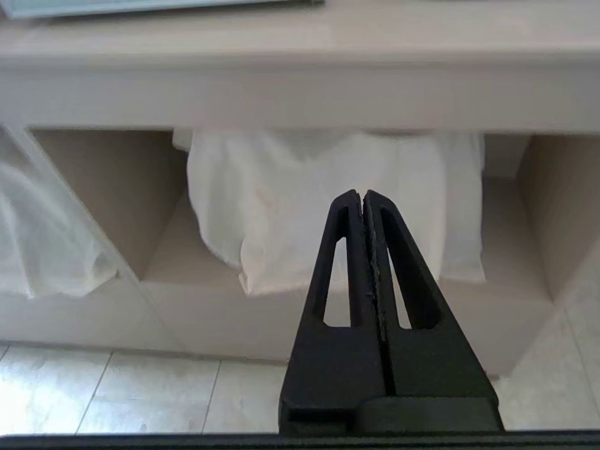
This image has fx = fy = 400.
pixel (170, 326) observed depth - 100.7 centimeters
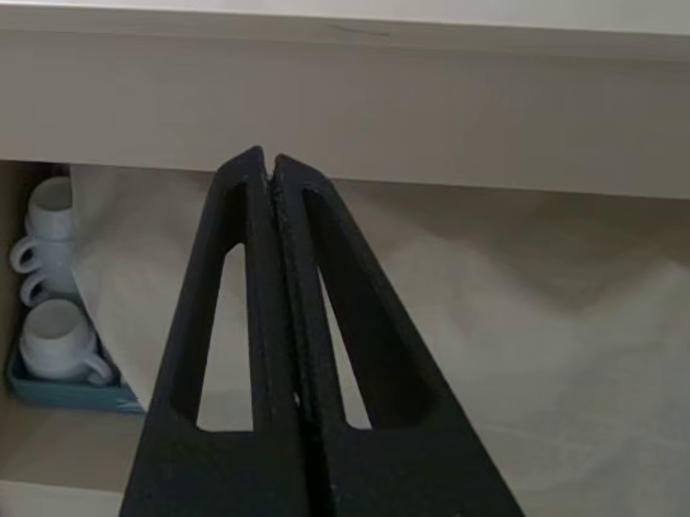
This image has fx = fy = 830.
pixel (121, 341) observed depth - 71.3 centimeters
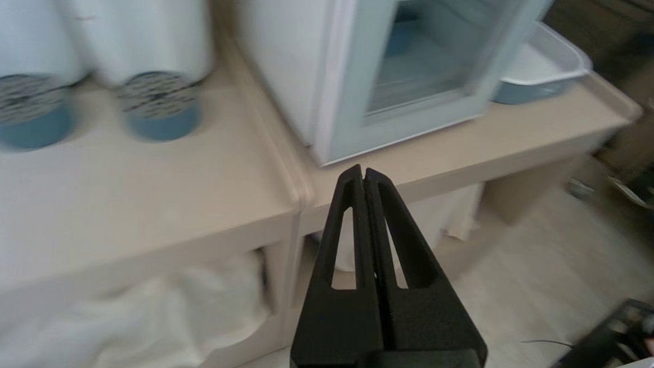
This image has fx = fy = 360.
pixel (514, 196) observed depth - 120.2 centimeters
